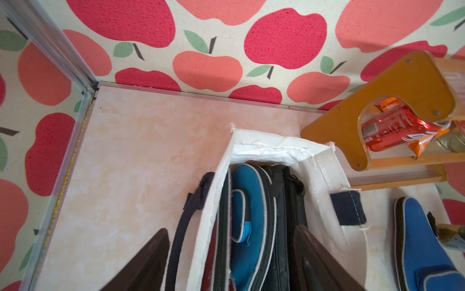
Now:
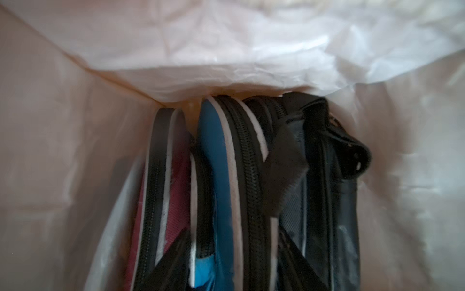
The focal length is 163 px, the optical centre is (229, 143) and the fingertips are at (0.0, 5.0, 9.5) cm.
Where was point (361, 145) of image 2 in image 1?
[301, 181]
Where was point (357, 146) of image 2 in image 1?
[302, 183]
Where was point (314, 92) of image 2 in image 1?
[285, 164]
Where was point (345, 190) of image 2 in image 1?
[298, 199]
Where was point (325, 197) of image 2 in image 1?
[293, 199]
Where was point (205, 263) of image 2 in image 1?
[248, 224]
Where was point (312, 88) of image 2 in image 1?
[285, 162]
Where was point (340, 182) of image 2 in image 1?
[296, 196]
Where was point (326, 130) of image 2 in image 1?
[289, 177]
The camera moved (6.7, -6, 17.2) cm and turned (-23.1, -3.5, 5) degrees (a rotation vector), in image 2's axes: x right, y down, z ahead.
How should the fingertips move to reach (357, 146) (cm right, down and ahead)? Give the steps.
Match in image 1: (302, 183)
Lens distortion: small
Corrected for the turn = (302, 183) rotated by (23.1, 3.5, -5) degrees = (314, 109)
Shift in x = 314 - 357 = -43 px
Pixels from centre = 314 - 229 = 85 px
Depth = (focal length × move right - pixels from centre × move ahead) / shift = (163 × 6.7 - 85 × 17.2) / (-43) = (1092.1 - 1462) / (-43) = -369.9 / (-43) = 8.6 cm
Right of the camera = (x - centre x) × depth / focal length = (357 - 229) × 8.6 / 163 = 6.8 cm
Down from the camera = (y - centre y) × depth / focal length = (146 - 143) × 8.6 / 163 = 0.2 cm
From the fingertips = (right, down, depth) - fingertips = (6.8, 0.2, 8.6) - (0.0, 5.0, 9.5) = (6.8, -4.8, -0.9) cm
Between the fingers? no
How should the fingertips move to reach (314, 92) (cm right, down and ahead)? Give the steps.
Match in image 1: (285, 164)
Lens distortion: small, but non-square pixels can throw off triangulation
Estimated depth ≈ 9.8 cm
Right of the camera ≈ 5.1 cm
Down from the camera ≈ -2.9 cm
From the fingertips = (right, down, depth) - fingertips = (5.1, -2.9, 9.8) - (0.0, 5.0, 9.5) = (5.1, -7.9, 0.3) cm
Between the fingers? no
